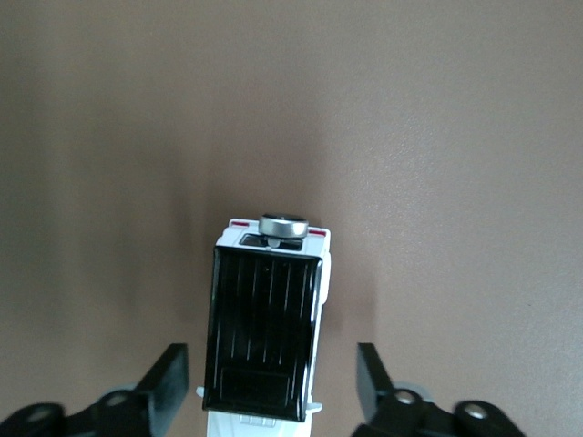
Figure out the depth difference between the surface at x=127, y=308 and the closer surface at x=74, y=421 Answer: around 84 millimetres
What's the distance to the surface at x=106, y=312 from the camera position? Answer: around 192 millimetres
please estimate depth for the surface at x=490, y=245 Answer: around 177 millimetres
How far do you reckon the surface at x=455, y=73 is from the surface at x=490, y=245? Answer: around 86 millimetres
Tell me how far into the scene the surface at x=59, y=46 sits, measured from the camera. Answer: around 174 millimetres
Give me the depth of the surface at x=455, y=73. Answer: around 167 millimetres
